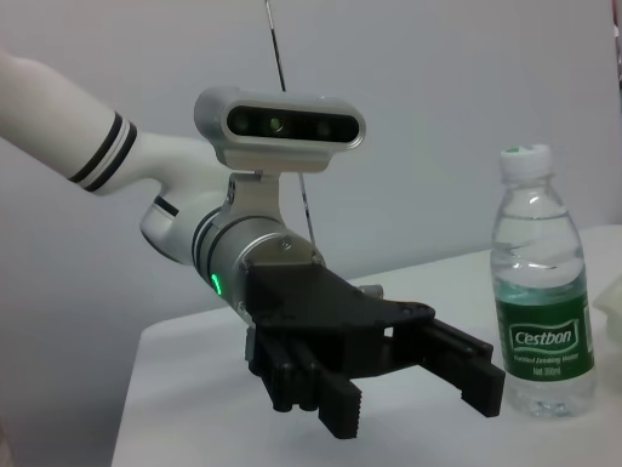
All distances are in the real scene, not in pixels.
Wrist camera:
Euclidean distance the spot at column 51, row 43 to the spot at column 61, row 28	0.019 meters.
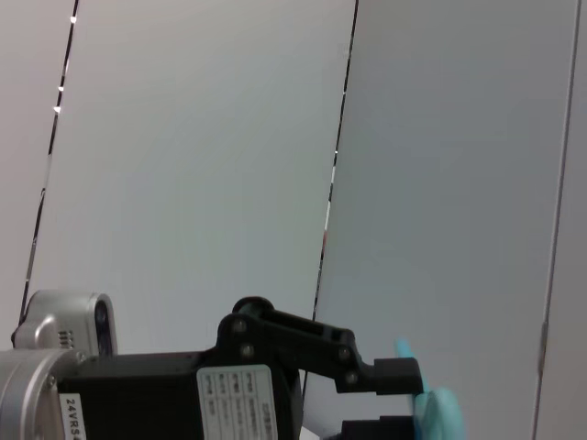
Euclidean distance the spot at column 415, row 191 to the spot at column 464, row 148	0.089 meters.
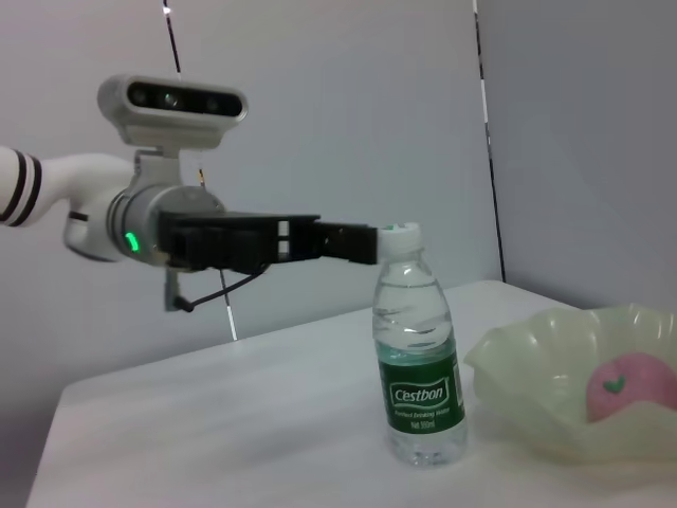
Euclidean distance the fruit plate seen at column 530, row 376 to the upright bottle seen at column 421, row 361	0.145 meters.
